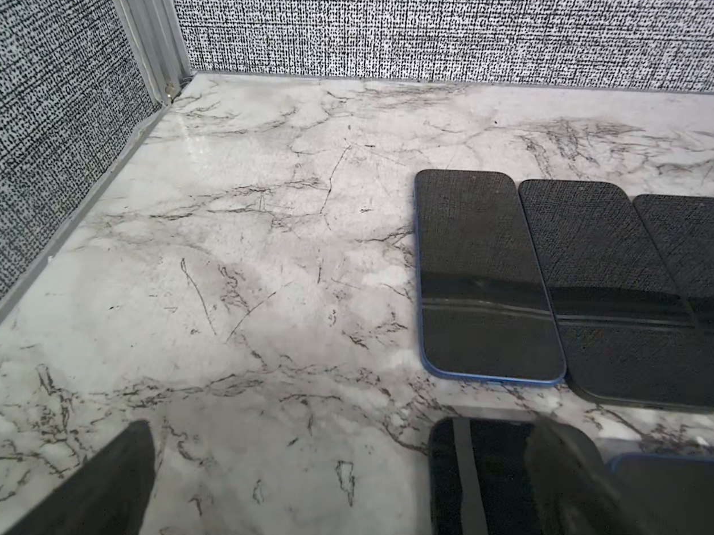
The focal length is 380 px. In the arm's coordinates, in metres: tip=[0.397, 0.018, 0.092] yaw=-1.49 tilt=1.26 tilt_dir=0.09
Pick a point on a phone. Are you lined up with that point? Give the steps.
Phone: pixel (487, 318)
Spot straight below the gripper: (339, 522)
Offset right in the picture: about 0.081 m
Offset up in the picture: about 0.083 m
Picture right, in the arm's axes = (cos(yaw), sin(yaw)) = (cos(-1.49), sin(-1.49)) = (0.081, -0.997)
Picture up, in the arm's axes = (-sin(yaw), cos(yaw)) = (0.997, 0.081)
Move = offset right * picture right + offset up * picture up = 0.081 * (0.081, -0.997) + 0.083 * (0.997, 0.081) = (0.089, -0.074) m
New position = tip + move = (0.397, 0.018) + (0.089, -0.074) = (0.486, -0.056) m
Distance to move = sqrt(0.089^2 + (-0.074)^2) = 0.116 m
Lined up (within 0.02 m)? 0.116 >= 0.02, so no
